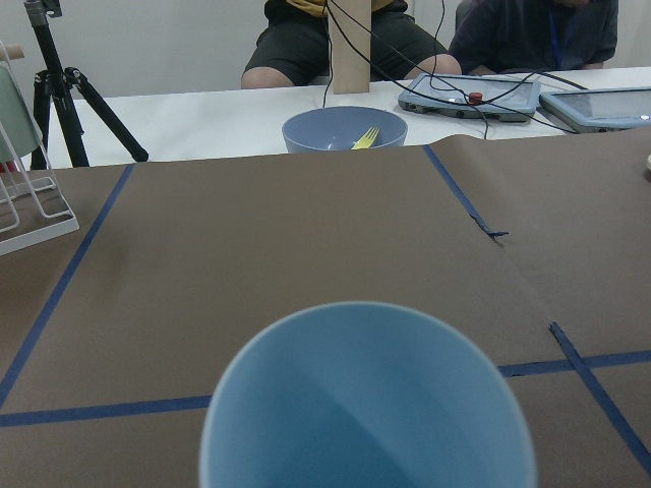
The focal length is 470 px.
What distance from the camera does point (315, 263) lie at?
1.442ft

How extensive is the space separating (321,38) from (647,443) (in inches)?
53.42

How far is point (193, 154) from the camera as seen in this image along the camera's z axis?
2.988 ft

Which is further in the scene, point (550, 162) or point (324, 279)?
point (550, 162)

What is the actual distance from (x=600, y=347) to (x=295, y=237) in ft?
0.916

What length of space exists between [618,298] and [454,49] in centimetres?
134.9

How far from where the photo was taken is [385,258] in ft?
1.452

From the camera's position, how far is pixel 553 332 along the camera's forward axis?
1.177 ft

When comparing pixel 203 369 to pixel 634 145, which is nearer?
pixel 203 369

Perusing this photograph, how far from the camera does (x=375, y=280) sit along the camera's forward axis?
16.43 inches

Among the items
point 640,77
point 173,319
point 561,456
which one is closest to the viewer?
point 561,456

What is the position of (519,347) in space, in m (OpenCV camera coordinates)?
(0.142, 0.074, 0.348)

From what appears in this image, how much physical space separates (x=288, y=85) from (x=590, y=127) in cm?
75.6

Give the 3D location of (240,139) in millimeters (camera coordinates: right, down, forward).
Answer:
(-174, -218, 963)

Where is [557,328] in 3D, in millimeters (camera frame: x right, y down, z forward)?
(178, 63, 362)

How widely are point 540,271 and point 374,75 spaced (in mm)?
1018

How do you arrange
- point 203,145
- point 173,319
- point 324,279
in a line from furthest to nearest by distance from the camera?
point 203,145 > point 324,279 > point 173,319

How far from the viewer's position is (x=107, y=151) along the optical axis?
0.929 meters

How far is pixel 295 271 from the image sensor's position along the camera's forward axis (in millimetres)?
430

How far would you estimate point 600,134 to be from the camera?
0.671m

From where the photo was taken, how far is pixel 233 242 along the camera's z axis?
1.547 feet

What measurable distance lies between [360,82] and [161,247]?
0.855 metres

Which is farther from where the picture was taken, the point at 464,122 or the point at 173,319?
the point at 464,122
